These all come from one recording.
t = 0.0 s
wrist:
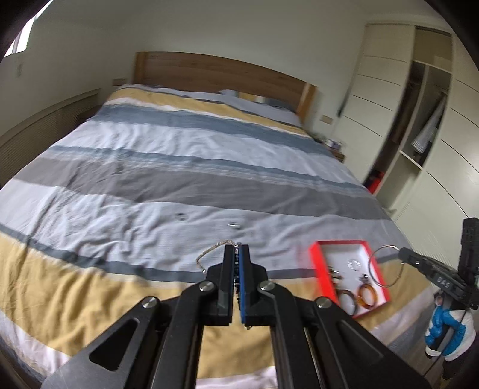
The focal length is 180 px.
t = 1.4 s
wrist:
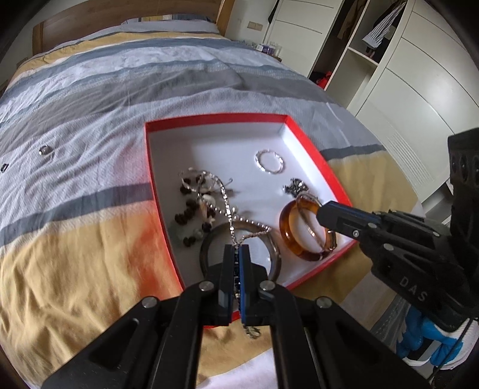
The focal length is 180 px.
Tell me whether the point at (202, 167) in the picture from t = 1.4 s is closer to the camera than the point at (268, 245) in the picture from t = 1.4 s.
No
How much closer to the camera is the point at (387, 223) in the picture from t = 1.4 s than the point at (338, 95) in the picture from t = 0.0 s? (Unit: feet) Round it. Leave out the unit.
5
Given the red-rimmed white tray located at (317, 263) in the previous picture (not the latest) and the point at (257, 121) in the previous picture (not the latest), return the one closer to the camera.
red-rimmed white tray located at (317, 263) in the previous picture (not the latest)
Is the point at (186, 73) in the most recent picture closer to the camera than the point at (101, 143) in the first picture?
Yes
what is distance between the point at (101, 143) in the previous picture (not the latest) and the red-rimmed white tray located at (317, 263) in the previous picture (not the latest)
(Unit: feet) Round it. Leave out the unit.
3
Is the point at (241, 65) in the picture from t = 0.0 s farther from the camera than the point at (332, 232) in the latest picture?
Yes
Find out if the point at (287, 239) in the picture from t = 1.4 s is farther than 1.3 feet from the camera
No
